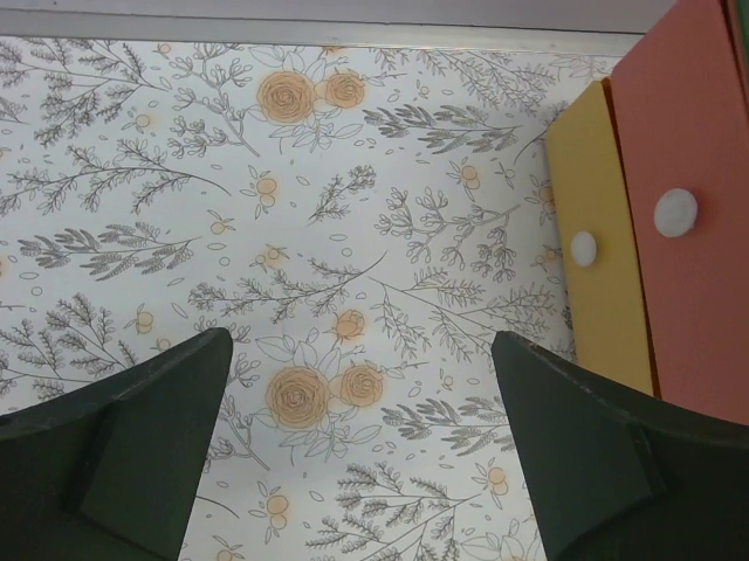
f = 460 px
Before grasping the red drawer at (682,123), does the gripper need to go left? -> no
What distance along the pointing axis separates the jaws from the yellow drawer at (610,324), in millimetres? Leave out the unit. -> 71
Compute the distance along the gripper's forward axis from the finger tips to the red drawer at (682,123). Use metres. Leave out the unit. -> 0.106
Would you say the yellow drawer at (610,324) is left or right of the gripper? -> right
